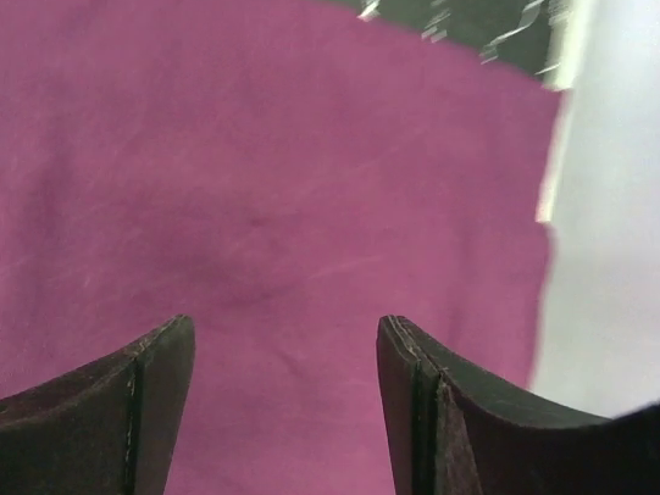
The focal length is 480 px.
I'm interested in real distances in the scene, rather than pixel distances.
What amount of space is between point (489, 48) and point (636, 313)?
16.4 centimetres

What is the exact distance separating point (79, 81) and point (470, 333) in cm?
22.4

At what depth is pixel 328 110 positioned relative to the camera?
22.2cm

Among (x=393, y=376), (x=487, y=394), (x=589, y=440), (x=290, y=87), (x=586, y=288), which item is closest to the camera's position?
(x=589, y=440)

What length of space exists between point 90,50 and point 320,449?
20.9 cm

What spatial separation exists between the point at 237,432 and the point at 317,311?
70 mm

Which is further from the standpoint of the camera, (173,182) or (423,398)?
(173,182)

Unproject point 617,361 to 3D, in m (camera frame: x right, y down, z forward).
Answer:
(0.162, 0.064, 0.272)

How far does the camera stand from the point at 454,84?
24.3 centimetres

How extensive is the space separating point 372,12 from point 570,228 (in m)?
0.168

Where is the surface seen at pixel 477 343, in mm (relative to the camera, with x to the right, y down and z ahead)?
(82, 54, 269)

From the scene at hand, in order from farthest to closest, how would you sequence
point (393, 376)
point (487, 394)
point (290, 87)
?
point (290, 87) → point (393, 376) → point (487, 394)

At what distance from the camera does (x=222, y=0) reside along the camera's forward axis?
0.661ft

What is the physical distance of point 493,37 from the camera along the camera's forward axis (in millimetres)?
247

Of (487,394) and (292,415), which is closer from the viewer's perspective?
(487,394)

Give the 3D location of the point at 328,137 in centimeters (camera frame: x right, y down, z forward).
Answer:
(-0.1, -5.1, 22.4)

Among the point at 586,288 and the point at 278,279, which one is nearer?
the point at 278,279

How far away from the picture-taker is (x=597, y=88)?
28.3cm

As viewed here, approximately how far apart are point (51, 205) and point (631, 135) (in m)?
0.300

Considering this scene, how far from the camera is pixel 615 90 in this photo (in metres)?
0.282

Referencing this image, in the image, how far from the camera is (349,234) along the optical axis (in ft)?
0.765

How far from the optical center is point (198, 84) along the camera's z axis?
7.94 inches

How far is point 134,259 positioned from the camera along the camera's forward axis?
0.658 ft
